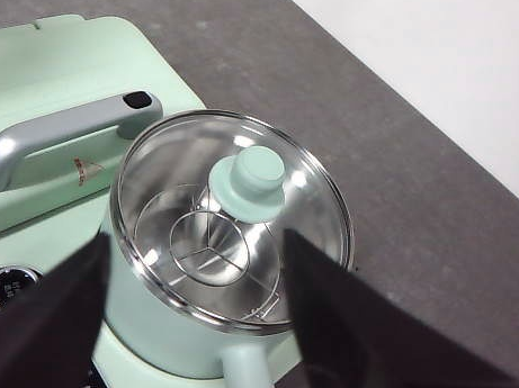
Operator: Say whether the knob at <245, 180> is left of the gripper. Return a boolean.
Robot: false
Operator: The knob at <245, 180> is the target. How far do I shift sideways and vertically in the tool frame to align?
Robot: right: 2.8 centimetres / down: 5.9 centimetres
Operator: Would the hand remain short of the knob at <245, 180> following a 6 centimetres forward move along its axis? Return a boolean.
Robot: true
